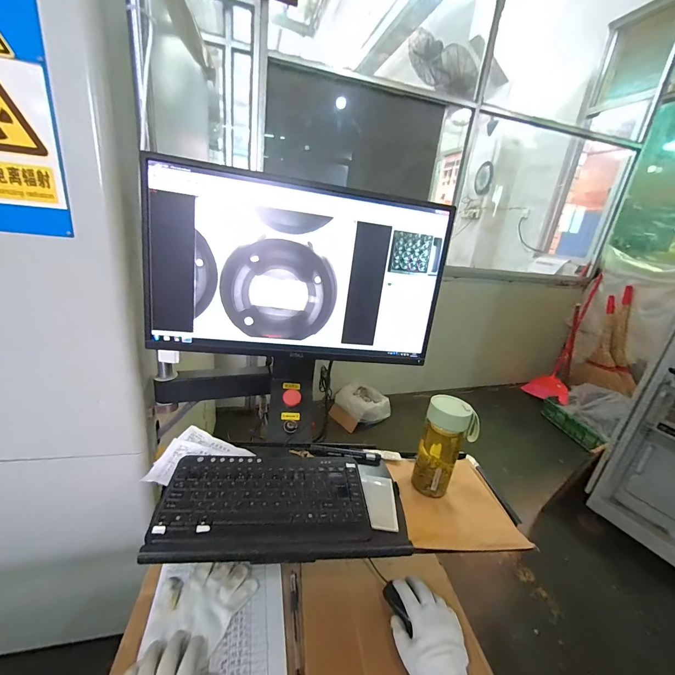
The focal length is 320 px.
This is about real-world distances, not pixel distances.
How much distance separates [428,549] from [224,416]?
1.63 metres

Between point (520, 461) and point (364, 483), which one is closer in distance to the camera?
point (364, 483)

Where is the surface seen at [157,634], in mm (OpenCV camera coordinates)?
(-275, 453, 482)

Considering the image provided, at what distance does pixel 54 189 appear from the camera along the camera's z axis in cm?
52.1

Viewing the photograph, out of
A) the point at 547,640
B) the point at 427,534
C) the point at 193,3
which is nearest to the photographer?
the point at 427,534

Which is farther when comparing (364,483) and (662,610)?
(662,610)

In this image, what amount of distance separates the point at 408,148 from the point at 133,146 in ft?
7.47

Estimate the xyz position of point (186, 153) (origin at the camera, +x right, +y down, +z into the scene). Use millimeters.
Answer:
(-634, -770, 1326)

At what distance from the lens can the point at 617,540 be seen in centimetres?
137.1

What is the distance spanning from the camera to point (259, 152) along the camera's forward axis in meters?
1.65

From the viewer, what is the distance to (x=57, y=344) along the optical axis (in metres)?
0.82

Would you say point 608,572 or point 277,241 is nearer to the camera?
point 277,241

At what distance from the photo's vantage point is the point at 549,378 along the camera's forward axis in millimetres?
2417

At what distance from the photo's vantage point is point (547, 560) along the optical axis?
1498 mm

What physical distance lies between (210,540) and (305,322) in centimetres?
37.3

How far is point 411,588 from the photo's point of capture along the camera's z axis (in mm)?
547

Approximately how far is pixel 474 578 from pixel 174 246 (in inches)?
59.43

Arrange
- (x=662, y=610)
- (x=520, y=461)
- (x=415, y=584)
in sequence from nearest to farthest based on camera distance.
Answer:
(x=415, y=584) → (x=662, y=610) → (x=520, y=461)

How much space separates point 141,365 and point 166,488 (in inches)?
11.57

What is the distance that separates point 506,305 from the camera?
2.46m

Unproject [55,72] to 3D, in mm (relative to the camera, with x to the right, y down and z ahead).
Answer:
(-424, -399, 476)

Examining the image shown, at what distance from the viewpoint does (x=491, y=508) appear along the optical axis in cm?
57.0

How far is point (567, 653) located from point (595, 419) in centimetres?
157.5
